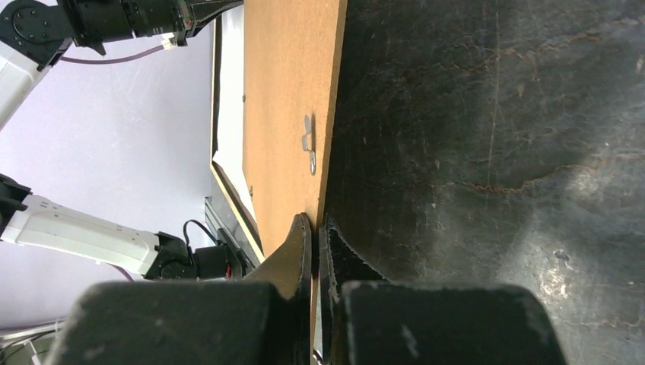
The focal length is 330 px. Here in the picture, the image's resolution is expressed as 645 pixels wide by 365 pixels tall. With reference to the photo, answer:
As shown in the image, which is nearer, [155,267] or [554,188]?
[554,188]

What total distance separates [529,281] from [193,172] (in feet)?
2.798

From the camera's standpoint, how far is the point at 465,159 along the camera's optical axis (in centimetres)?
17.3

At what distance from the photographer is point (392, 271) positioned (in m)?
0.229

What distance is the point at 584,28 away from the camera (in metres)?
0.124

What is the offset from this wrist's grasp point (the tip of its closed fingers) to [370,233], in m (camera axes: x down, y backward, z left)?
(0.021, -0.100, -0.039)

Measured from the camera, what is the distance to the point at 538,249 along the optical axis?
14.2 centimetres

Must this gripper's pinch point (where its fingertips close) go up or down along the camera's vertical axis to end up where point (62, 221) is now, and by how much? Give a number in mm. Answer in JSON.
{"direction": "down", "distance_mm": 39}

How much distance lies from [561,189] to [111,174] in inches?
35.15

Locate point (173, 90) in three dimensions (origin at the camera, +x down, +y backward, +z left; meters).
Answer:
(-0.230, -0.812, 0.365)

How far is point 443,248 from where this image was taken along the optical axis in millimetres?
189

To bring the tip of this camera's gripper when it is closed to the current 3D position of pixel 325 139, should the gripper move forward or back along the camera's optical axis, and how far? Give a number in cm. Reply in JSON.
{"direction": "back", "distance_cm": 3.1}

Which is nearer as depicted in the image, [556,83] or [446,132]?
[556,83]

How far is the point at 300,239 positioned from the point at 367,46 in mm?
183

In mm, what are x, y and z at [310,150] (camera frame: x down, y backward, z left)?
(-13, -133, 4)

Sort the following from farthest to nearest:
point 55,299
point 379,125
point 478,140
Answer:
point 55,299
point 379,125
point 478,140

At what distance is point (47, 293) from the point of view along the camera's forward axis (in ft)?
2.573

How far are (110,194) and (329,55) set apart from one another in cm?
86.1

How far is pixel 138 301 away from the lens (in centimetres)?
3.3

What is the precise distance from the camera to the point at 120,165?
79.4cm

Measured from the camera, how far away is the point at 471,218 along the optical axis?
17.1 centimetres

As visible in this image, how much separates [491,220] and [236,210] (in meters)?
0.464

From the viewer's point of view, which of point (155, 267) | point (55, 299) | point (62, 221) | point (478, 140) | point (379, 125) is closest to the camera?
point (478, 140)

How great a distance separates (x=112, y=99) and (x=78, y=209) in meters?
0.274

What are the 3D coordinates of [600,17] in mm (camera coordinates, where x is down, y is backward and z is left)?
(-61, -120, -102)

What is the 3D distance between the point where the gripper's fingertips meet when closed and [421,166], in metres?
0.086

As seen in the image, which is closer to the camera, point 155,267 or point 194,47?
point 155,267
